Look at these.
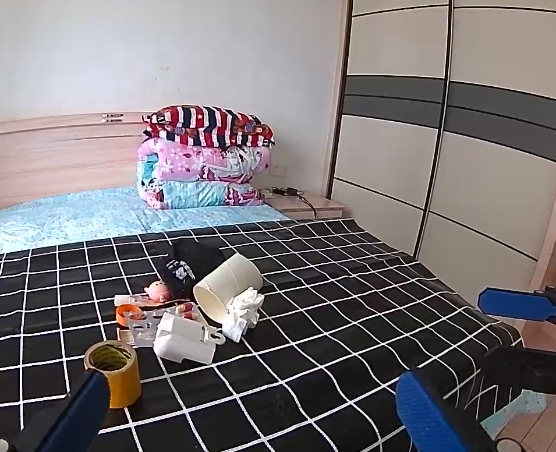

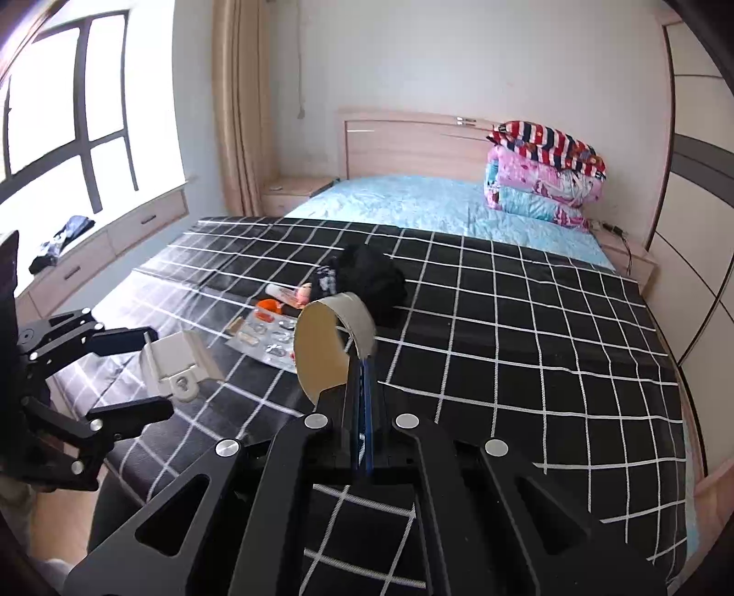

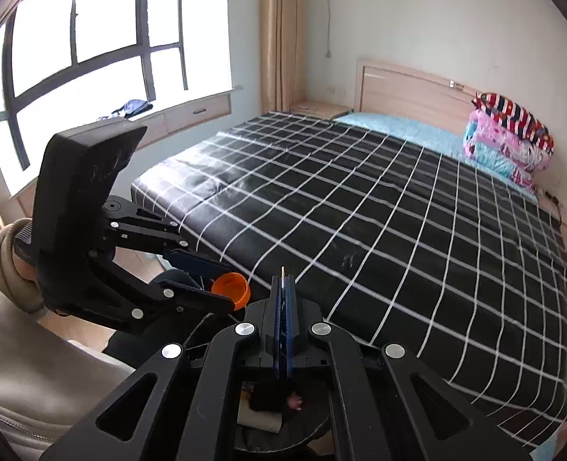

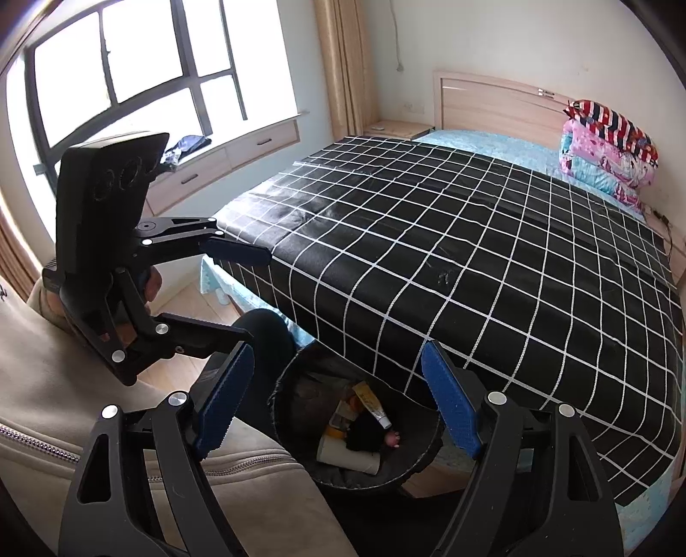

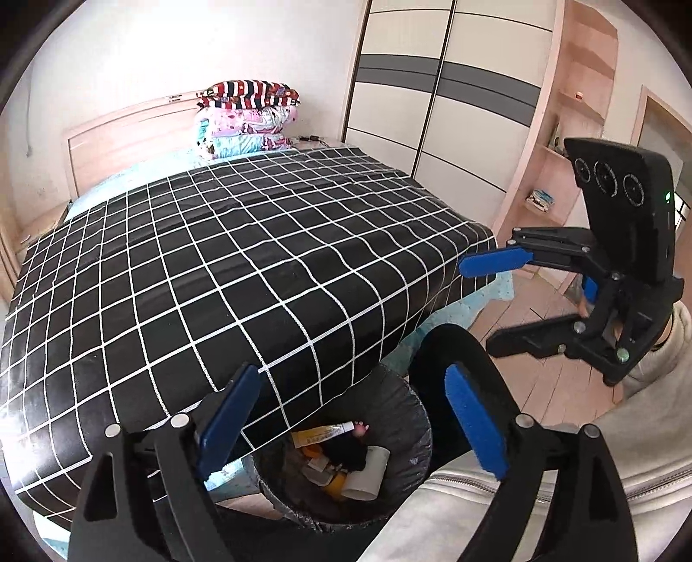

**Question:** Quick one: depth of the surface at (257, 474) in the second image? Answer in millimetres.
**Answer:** The picture puts the surface at (257, 474) in the second image at a depth of 61 mm.

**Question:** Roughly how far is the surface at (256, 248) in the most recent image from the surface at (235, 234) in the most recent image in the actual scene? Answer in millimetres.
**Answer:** Straight-line distance, the surface at (256, 248) in the most recent image to the surface at (235, 234) in the most recent image: 46 mm.

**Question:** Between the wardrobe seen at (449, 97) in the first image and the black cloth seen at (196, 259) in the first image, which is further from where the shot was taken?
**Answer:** As for the black cloth seen at (196, 259) in the first image and the wardrobe seen at (449, 97) in the first image, the farther away is the wardrobe.

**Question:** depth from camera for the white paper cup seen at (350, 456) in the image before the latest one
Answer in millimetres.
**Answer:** The distance from the camera to the white paper cup seen at (350, 456) in the image before the latest one is 328 mm.

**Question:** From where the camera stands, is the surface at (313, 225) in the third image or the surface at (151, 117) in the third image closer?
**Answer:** Of the surface at (151, 117) in the third image and the surface at (313, 225) in the third image, the one nearer the lens is the surface at (313, 225) in the third image.

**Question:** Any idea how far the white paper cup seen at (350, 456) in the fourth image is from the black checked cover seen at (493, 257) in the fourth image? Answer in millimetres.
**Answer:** The Euclidean distance from the white paper cup seen at (350, 456) in the fourth image to the black checked cover seen at (493, 257) in the fourth image measures 333 mm.

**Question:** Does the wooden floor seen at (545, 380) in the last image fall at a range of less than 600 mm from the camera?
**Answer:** Nope.

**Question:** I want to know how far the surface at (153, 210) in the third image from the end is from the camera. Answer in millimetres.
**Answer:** From the look of it, the surface at (153, 210) in the third image from the end is 345 mm from the camera.

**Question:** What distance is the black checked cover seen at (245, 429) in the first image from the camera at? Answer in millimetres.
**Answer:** Seen from the camera, the black checked cover seen at (245, 429) in the first image lies at a depth of 250 mm.

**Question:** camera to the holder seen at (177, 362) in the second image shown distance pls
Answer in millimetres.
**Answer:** The camera is separated from the holder seen at (177, 362) in the second image shown by 131 mm.

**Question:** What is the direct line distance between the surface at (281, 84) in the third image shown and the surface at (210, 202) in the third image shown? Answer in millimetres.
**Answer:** The straight-line distance between the surface at (281, 84) in the third image shown and the surface at (210, 202) in the third image shown is 1704 mm.

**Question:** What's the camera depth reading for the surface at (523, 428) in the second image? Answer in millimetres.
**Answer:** The surface at (523, 428) in the second image lies at roughly 176 mm from the camera.

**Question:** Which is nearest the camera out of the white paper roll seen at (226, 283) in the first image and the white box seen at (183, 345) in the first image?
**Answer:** Comparing how far the white paper roll seen at (226, 283) in the first image and the white box seen at (183, 345) in the first image are from the camera, the nearer is the white box.

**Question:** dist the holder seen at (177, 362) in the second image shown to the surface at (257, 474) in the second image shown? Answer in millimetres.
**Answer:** Taking depth into account, the holder seen at (177, 362) in the second image shown and the surface at (257, 474) in the second image shown are 105 mm apart.

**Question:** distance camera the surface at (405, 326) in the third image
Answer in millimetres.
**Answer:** The surface at (405, 326) in the third image is at a depth of 177 mm.

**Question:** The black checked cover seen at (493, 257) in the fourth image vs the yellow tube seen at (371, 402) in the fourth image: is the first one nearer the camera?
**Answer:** Yep.

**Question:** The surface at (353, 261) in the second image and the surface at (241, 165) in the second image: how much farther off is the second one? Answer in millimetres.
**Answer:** Compared with the surface at (353, 261) in the second image, the surface at (241, 165) in the second image is farther from the lens by 1215 mm.

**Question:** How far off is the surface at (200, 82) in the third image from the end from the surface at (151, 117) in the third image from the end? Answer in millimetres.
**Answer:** The distance separating the surface at (151, 117) in the third image from the end and the surface at (200, 82) in the third image from the end is roughly 794 mm.

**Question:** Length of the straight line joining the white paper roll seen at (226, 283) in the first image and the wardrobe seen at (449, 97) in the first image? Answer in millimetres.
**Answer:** Between the white paper roll seen at (226, 283) in the first image and the wardrobe seen at (449, 97) in the first image, the distance is 1842 mm.

